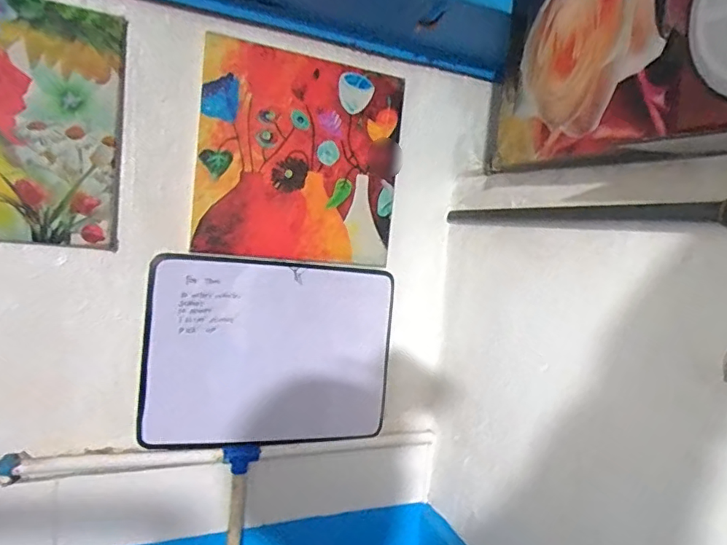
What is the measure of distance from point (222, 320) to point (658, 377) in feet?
2.00

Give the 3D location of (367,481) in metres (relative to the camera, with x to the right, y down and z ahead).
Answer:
(0.009, 0.377, 0.971)

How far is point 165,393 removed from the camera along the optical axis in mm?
834

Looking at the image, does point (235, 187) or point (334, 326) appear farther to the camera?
point (334, 326)

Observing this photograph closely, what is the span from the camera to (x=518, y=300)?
2.669 feet

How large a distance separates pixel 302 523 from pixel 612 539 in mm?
524

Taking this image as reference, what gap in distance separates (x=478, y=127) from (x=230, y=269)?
0.51 metres

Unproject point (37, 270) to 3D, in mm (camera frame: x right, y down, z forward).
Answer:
(-446, -3, 764)

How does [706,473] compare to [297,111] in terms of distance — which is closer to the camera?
[706,473]

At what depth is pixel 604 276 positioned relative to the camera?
66.2 cm

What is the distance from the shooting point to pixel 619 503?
620 mm

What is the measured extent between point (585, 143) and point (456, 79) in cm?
40.3

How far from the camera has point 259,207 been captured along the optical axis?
84.7 cm

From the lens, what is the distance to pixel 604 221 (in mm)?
672

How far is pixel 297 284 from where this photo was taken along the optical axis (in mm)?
878

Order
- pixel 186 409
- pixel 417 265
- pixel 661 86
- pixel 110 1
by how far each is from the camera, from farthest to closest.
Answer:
pixel 417 265 > pixel 186 409 > pixel 110 1 > pixel 661 86

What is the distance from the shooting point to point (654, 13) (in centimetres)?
50.8

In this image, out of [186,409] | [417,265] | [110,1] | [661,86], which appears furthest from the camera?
[417,265]

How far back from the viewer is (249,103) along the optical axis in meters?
0.82

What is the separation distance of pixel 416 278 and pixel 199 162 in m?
0.42

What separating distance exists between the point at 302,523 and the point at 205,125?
677 mm

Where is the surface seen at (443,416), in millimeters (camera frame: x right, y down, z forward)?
(148, 266, 987)

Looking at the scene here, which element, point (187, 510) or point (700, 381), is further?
point (187, 510)
